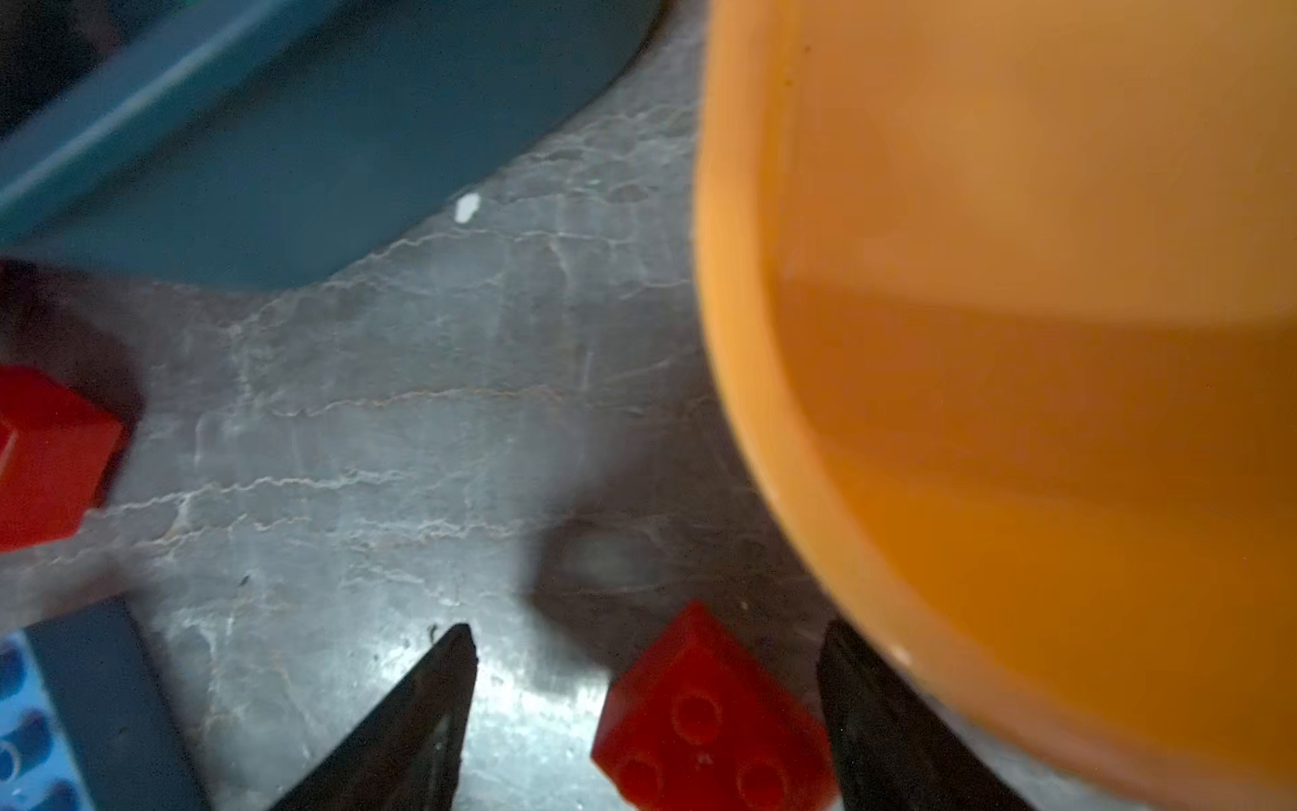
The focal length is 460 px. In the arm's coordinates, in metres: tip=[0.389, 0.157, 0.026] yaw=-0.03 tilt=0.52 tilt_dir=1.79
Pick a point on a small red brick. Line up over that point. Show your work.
Small red brick: at (701, 724)
Going straight down, the gripper lands at: (641, 633)
Error right in the image ≈ 0.013 m
Error up in the image ≈ -0.006 m
Image right, in the arm's axes = (cos(yaw), sin(yaw)) = (cos(-0.03), sin(-0.03)) = (1.000, -0.030)
Image up, in the arm's axes = (-sin(yaw), cos(yaw)) = (0.030, 1.000)
Move = error right × image right + error up × image up = 0.013 × (1.000, -0.030) + (-0.006) × (0.030, 1.000) = (0.013, -0.006) m
Target = tip + move = (0.389, 0.157) + (0.013, -0.006) = (0.402, 0.151) m
Length of the move = √(0.013² + (-0.006)²) = 0.014 m
Lined up before moving (within 0.02 m)? 0.014 < 0.02, so yes
